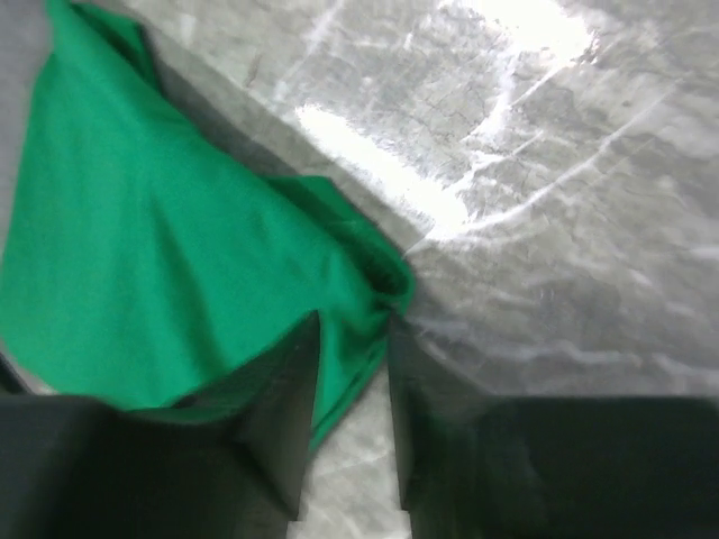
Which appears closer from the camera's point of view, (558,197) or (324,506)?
(558,197)

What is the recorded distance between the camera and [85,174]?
0.641 ft

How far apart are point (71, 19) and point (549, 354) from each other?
0.22 metres

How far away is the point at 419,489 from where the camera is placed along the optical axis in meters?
0.06

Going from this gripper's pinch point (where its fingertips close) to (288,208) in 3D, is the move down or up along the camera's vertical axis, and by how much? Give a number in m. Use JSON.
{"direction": "up", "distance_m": 0.039}

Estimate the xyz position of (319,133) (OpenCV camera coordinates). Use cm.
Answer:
(-1.8, -4.8, 15.8)

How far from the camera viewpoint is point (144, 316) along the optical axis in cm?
19.4

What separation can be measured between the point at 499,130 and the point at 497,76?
0.048 feet

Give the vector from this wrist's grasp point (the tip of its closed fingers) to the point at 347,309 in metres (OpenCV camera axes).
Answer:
(-0.002, -0.004, 0.007)

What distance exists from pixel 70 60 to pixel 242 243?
108mm

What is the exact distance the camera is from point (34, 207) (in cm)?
22.6

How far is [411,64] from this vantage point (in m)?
0.13

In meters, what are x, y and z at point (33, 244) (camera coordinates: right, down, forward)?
(-0.179, -0.012, 0.233)

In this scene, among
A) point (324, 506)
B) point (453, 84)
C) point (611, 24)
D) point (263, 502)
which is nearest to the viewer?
point (263, 502)

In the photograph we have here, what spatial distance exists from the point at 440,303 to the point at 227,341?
9.2 centimetres

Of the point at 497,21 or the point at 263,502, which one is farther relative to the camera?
the point at 497,21

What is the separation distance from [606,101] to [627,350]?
2.72 inches

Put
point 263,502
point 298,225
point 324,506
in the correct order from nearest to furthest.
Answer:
point 263,502, point 298,225, point 324,506

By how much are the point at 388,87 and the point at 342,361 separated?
0.10 meters

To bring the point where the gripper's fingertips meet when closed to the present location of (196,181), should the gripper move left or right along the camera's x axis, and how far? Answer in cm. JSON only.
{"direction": "left", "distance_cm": 5.9}

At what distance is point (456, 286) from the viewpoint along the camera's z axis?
0.484 feet

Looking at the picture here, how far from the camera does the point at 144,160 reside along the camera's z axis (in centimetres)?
16.8

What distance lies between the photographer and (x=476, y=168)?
0.435 ft

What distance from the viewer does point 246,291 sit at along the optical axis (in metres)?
0.17

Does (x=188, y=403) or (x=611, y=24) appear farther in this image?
(x=611, y=24)

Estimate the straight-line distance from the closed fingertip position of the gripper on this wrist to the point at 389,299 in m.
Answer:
0.01

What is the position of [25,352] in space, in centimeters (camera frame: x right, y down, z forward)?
(-20.0, 5.0, 25.5)
